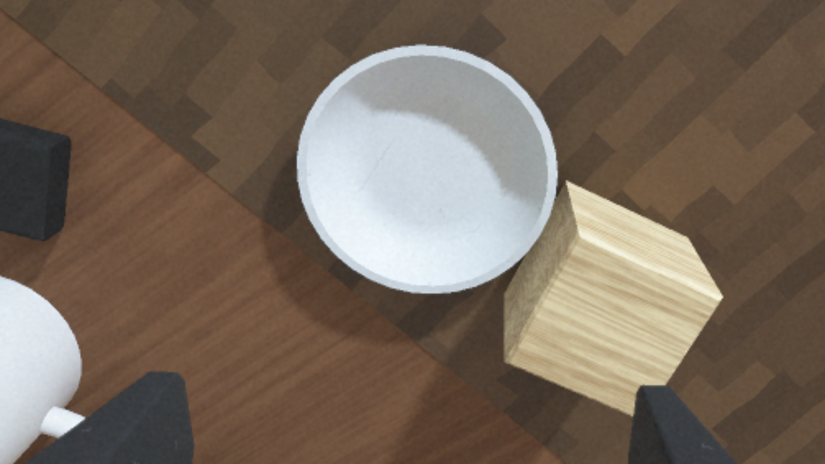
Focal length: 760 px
teleop check: sideways distance from claw to the cube at (606, 300) in inches? Answer in JSON. Use signs: + is left.
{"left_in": -1.8}

What direction, left or right, puts the gripper in line with the plug? Answer in JSON.
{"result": "left"}

With respect to the TCP, which is closer, the spot at (145, 176) or the bowl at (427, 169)? Answer in JSON.
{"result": "bowl"}

Which way is the spot at (184, 240) from the gripper, left or right? Answer in JSON.
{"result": "left"}

